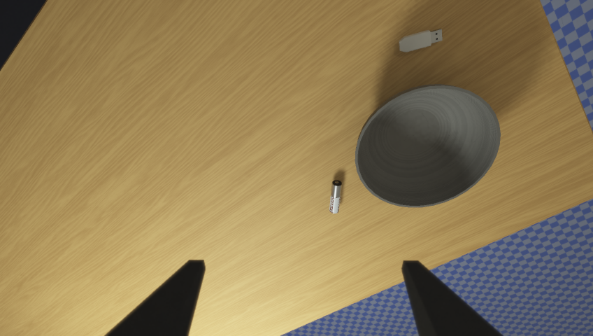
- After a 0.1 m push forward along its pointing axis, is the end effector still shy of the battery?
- Yep.
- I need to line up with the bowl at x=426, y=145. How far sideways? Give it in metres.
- Right: 0.161 m.
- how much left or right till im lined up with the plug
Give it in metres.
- Right: 0.124 m.
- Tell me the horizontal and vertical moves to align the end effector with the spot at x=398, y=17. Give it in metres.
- Right: 0.101 m / up: 0.058 m.
